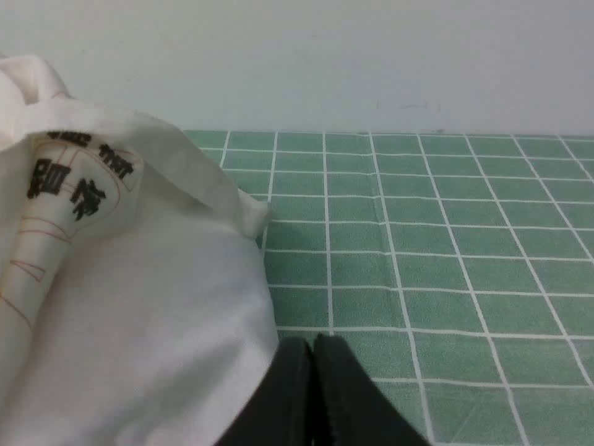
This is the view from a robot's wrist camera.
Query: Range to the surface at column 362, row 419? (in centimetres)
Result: 8.2 centimetres
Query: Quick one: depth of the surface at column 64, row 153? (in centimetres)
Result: 24.1 centimetres
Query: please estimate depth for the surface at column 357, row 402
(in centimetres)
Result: 8.6 centimetres
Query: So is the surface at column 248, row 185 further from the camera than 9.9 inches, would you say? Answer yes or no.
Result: yes
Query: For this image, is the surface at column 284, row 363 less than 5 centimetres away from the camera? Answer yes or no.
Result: no
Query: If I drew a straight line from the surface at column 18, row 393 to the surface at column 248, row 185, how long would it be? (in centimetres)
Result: 31.1 centimetres
